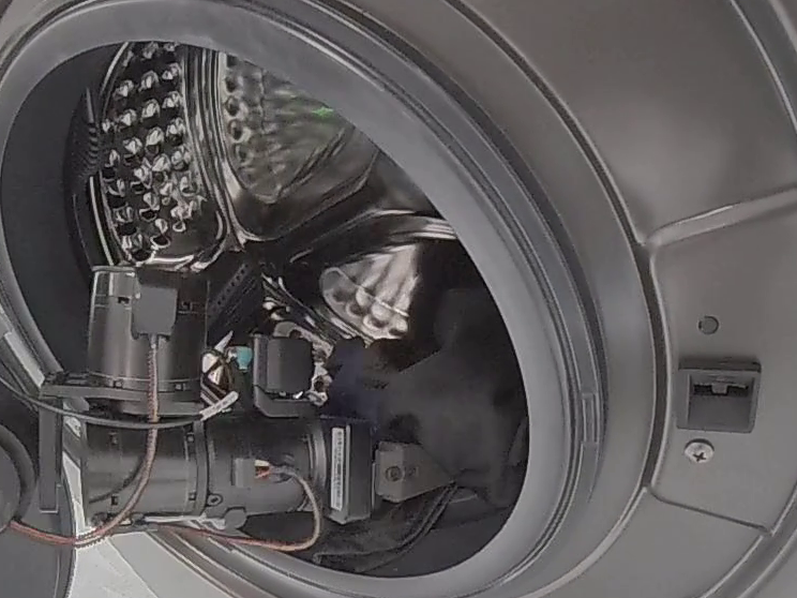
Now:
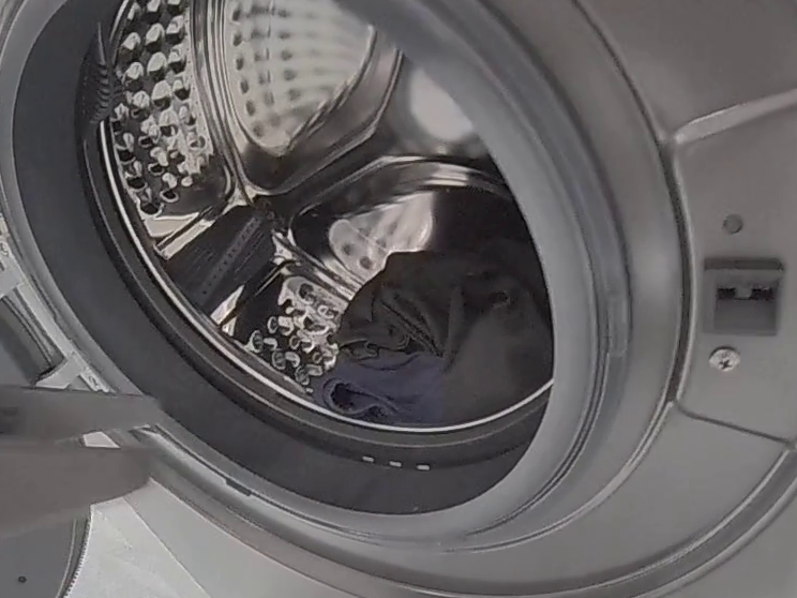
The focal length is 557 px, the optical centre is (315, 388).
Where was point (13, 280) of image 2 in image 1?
[1, 329]
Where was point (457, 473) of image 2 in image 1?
[439, 538]
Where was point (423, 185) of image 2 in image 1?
[414, 237]
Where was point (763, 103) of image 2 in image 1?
[743, 209]
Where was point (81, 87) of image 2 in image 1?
[70, 143]
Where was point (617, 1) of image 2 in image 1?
[597, 102]
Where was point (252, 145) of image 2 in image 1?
[244, 192]
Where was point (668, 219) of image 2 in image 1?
[644, 317]
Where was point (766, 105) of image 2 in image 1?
[746, 211]
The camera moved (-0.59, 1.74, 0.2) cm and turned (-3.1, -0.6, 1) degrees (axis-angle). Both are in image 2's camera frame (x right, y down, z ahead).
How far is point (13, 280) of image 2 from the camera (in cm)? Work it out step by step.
Same point in image 1: (1, 329)
Lens distortion: too large to triangulate
Depth ~ 34.2 cm
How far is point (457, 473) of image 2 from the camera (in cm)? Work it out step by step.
Same point in image 1: (439, 538)
Lens distortion: small
Without the rotation = (439, 538) rotated by (3.1, 0.6, -1) degrees = (446, 504)
Parallax in y = 504 - 473 = 31 px
Pixels from centre = 504 - 388 = 116 px
Depth = (focal length * move down - pixels from centre * move ahead) / parallax = (557 * 1.74 - 116 * 0.2) / 31 = (969.18 - 23.2) / 31 = 945.98 / 31 = 30.5 cm
